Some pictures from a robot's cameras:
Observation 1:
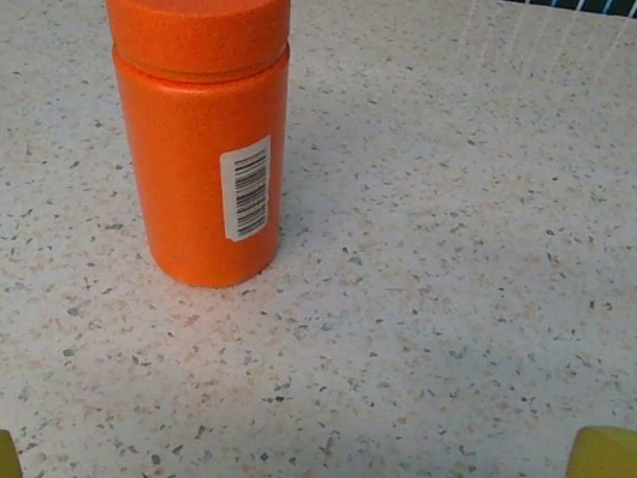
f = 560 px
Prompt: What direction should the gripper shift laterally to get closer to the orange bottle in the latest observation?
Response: Left.

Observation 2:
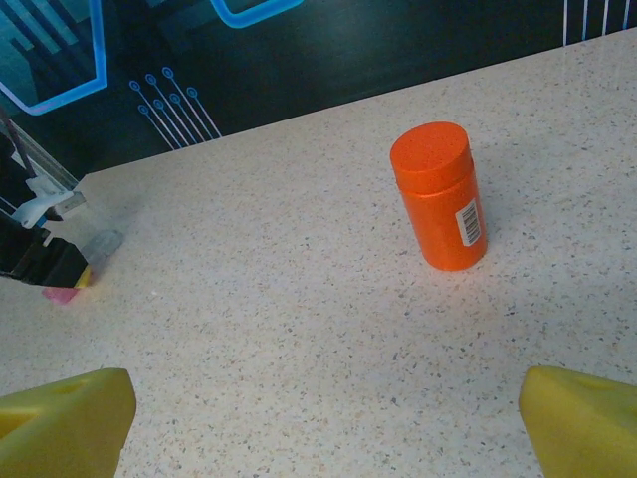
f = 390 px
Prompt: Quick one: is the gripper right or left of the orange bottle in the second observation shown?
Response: Left.

